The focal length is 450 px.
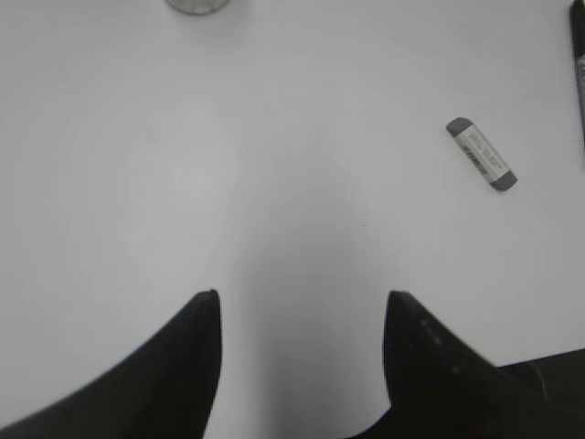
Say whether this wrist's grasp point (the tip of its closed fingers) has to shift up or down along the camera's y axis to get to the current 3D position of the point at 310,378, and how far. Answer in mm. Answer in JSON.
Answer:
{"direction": "down", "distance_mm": 89}

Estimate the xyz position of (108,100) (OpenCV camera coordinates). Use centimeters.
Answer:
(-13.5, -7.6, 33.1)

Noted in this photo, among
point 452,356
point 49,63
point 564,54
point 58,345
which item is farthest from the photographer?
point 564,54

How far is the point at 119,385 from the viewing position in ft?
0.25

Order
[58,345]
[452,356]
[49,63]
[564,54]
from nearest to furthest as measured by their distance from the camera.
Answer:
1. [452,356]
2. [58,345]
3. [49,63]
4. [564,54]

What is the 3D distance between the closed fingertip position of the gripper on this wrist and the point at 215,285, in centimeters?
20.6

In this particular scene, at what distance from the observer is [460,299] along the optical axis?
0.33 m

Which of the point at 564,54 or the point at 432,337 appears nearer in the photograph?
the point at 432,337

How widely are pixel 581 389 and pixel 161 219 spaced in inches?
12.87

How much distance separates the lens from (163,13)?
1.126 feet

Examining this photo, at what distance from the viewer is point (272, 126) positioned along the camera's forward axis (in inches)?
13.28

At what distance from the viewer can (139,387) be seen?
7.4 centimetres

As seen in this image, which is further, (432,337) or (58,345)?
(58,345)

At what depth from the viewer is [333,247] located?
0.33m

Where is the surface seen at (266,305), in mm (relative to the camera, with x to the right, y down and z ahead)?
(-19, 72, 318)

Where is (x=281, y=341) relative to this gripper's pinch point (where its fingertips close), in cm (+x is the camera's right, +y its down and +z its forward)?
(-1.0, 6.4, 19.4)

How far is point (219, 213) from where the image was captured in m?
0.33

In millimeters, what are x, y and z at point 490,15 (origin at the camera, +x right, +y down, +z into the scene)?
(158, -151, 363)

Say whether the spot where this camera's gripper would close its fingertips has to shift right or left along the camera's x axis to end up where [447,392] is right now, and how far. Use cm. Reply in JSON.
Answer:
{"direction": "right", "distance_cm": 2.4}

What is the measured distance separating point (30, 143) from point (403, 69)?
0.921 feet

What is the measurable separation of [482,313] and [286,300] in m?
0.14

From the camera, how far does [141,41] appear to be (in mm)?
339

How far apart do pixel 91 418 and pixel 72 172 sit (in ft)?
0.96

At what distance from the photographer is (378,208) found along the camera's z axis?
1.097 ft

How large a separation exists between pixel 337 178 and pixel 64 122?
0.20m

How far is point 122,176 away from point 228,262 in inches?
3.84

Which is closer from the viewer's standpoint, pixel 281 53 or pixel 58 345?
pixel 58 345
